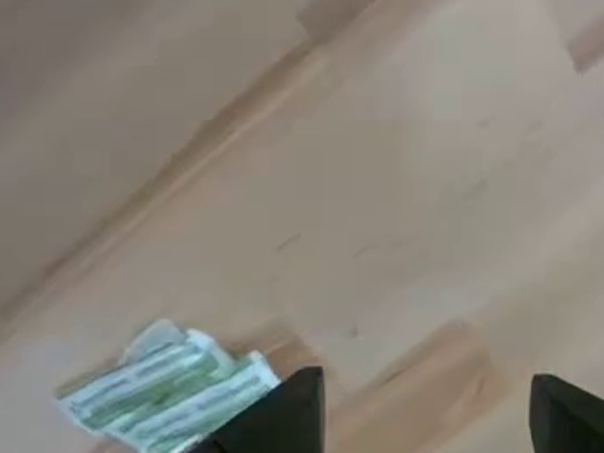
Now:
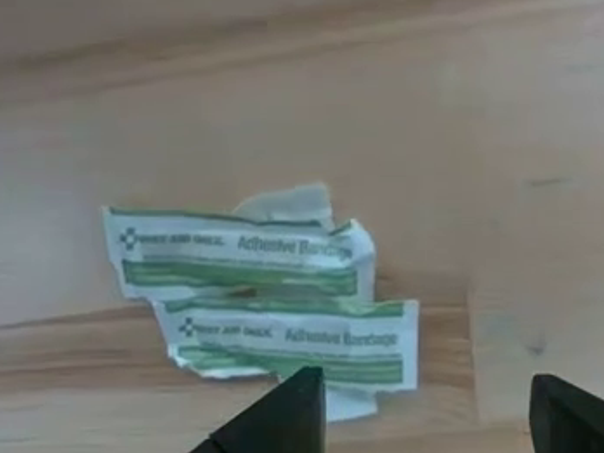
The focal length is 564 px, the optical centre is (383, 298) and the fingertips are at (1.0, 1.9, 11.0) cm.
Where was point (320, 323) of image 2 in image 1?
[211, 392]
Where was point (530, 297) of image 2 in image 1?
[327, 308]
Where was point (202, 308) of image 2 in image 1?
[142, 420]
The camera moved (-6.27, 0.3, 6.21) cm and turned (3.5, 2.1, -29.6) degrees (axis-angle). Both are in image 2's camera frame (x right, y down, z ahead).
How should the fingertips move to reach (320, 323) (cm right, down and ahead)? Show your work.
Same point in image 1: (211, 392)
Lens distortion: small
Without the rotation = (211, 392) rotated by (-3.5, -2.1, 29.6) degrees = (154, 323)
Disparity in x = 154 − 320 = -166 px
Pixels from centre = 154 − 383 = -229 px
Depth = (focal length × move right − pixels from centre × move ahead) / disparity = (564 × (-6.27) − (-229) × 6.21) / (-166) = (-3536.28 − (-1422.09)) / (-166) = -2114.19 / (-166) = 12.7 cm
Right of the camera = (x − centre x) × depth / focal length = (320 − 383) × 12.7 / 564 = -1.4 cm
Down from the camera = (y − centre y) × depth / focal length = (323 − 298) × 12.7 / 564 = 0.6 cm
Offset = (right, down, depth) − fingertips = (-1.4, 0.6, 12.7) − (1.0, 1.9, 11.0) = (-2.4, -1.3, 1.7) cm
Would closing now pinch that exact spot? no
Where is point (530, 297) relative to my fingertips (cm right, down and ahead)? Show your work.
Same point in image 1: (327, 308)
Lens distortion: small
Without the rotation = (327, 308) rotated by (-3.5, -2.1, 29.6) degrees = (301, 307)
Disparity in x = 301 − 530 = -229 px
Pixels from centre = 301 − 383 = -82 px
Depth = (focal length × move right − pixels from centre × move ahead) / disparity = (564 × (-6.27) − (-82) × 6.21) / (-229) = (-3536.28 − (-509.22)) / (-229) = -3027.06 / (-229) = 13.2 cm
Right of the camera = (x − centre x) × depth / focal length = (530 − 383) × 13.2 / 564 = 3.4 cm
Down from the camera = (y − centre y) × depth / focal length = (297 − 298) × 13.2 / 564 = 0.0 cm
Offset = (right, down, depth) − fingertips = (3.4, 0.0, 13.2) − (1.0, 1.9, 11.0) = (2.4, -1.9, 2.2) cm
Would closing now pinch that exact spot? no
